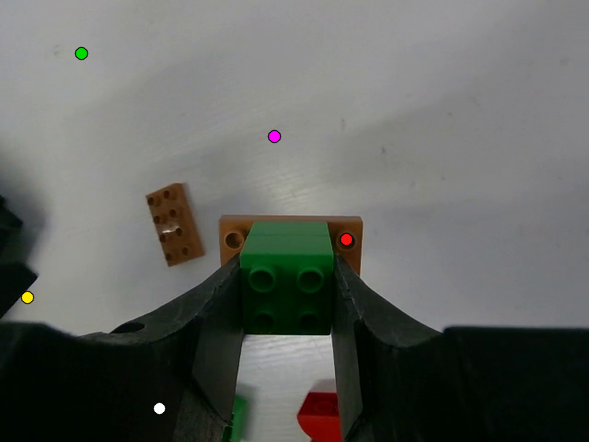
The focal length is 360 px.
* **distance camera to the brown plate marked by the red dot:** 16 cm
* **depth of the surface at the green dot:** 32 cm
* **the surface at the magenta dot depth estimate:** 28 cm
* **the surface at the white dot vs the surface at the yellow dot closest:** the surface at the white dot
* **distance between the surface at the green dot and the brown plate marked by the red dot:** 31 cm
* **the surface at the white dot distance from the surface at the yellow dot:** 39 cm
